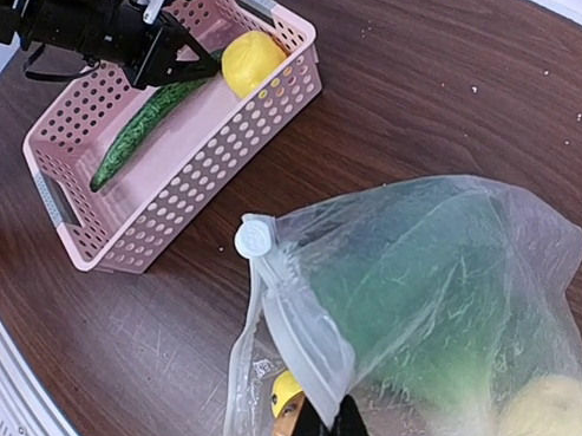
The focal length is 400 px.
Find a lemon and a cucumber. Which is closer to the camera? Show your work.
Lemon: at (252, 57), depth ≈ 35.2 cm
Cucumber: at (170, 95), depth ≈ 39.9 cm
Depths: 35.2 < 39.9
Closer to the camera: lemon
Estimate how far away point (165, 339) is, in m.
0.35
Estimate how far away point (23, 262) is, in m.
0.41
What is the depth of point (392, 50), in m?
0.40
